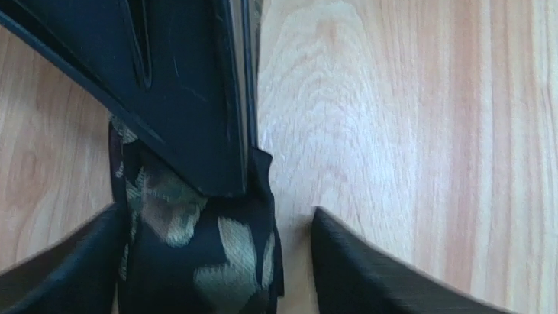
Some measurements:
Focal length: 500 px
Input: Is the small coil seen at 200,274 further back in the scene than point 24,205?
Output: no
Input: Need depth of point 285,33 from the camera.
Output: 6.6 in
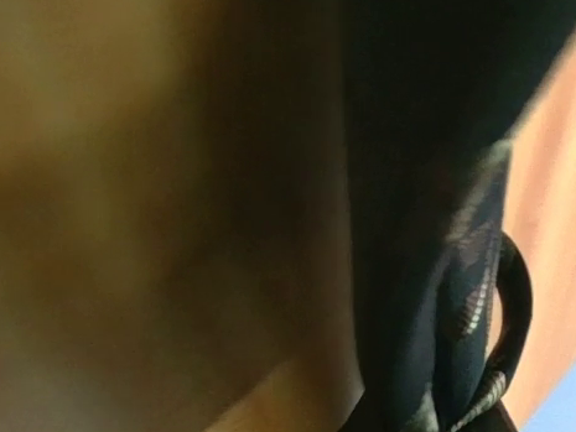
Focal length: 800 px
Input: Is point 58,359 further back in the scene than point 310,279?
Output: no
Input: Need depth of point 387,251 from the camera.
Output: 3.9 in
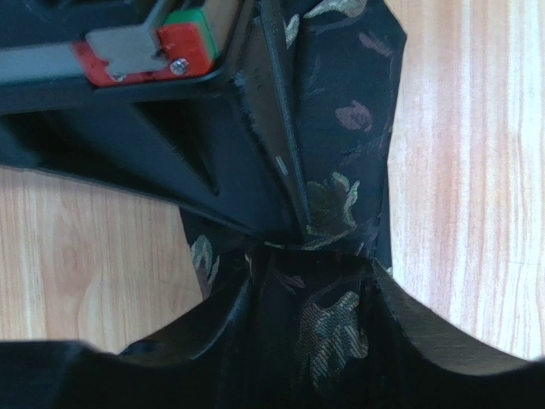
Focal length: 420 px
Input: Is point 519,34 further back in the scene than point 398,325?
Output: yes
Input: Need depth of point 73,277 from the camera.
Output: 6.4 in
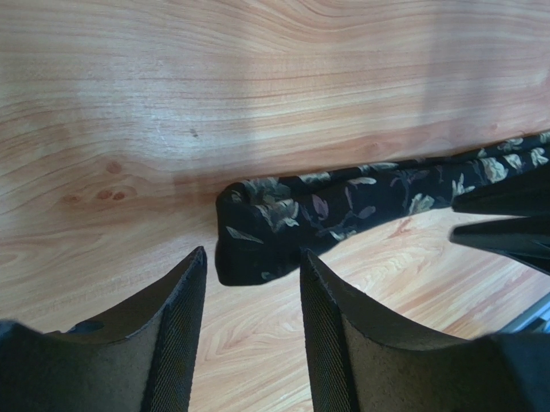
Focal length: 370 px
Input: Is point 72,227 further back in the scene than point 224,117?
Output: no
Input: Need depth of the counter seen at 55,103 from the camera.
Output: 4.6 in
